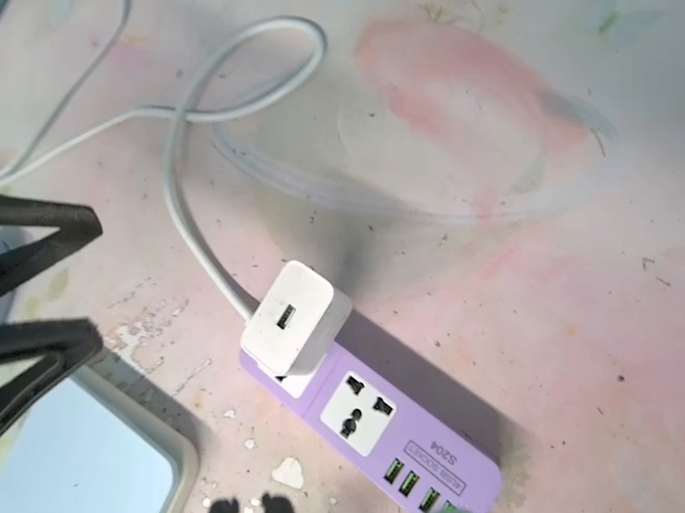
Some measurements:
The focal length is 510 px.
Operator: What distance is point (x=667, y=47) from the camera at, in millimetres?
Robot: Looks like 361 mm.
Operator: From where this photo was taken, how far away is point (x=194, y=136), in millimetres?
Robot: I'd estimate 405 mm.
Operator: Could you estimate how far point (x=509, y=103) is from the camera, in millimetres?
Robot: I'd estimate 369 mm.
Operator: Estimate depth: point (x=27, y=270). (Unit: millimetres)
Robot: About 196 mm from the camera.
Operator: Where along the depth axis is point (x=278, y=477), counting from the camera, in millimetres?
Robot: 342 mm, roughly.
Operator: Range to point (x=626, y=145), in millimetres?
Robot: Maybe 352 mm.
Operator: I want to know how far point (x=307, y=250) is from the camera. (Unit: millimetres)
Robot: Somewhere near 370 mm.
